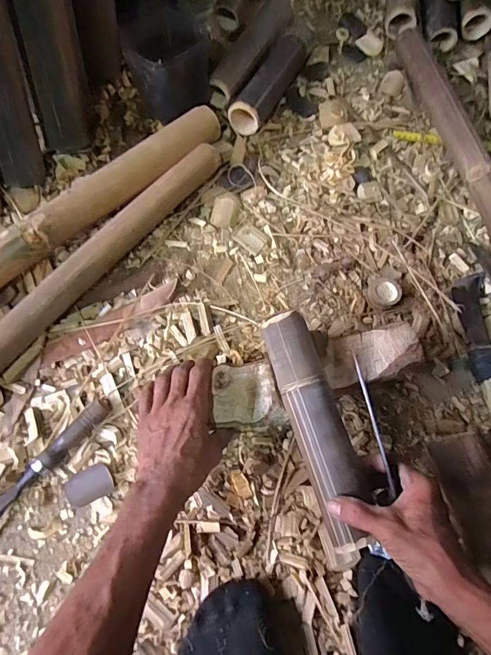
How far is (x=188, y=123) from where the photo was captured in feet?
2.081

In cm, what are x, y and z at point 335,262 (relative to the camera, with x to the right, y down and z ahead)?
(13.6, -9.9, 62.1)

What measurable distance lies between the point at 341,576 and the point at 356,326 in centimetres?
32.2

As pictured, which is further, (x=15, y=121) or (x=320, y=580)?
(x=15, y=121)

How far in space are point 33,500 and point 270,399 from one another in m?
0.313

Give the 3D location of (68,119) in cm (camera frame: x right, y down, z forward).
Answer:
(-27.4, -32.2, 63.8)

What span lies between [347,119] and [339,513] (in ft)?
2.103

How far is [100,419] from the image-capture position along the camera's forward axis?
521mm

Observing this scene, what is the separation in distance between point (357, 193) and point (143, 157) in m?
0.341

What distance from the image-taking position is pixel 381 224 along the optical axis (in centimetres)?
65.4

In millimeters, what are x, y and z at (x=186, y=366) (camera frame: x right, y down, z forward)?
(-70, 47, 487)

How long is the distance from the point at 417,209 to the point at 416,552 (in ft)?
1.699

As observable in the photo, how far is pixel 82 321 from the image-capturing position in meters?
0.581

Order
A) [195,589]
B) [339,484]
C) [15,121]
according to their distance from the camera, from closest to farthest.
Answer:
[339,484] < [195,589] < [15,121]

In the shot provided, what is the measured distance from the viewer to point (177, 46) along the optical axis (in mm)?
674

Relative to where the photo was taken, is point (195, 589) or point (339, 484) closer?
point (339, 484)

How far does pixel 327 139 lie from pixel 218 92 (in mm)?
210

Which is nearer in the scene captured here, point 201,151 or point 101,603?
point 101,603

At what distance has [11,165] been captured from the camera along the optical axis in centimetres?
61.1

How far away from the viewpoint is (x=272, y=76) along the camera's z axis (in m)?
0.700

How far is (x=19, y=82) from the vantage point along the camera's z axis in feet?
1.859

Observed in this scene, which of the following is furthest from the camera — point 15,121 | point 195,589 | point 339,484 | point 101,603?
point 15,121

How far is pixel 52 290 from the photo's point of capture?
544 millimetres
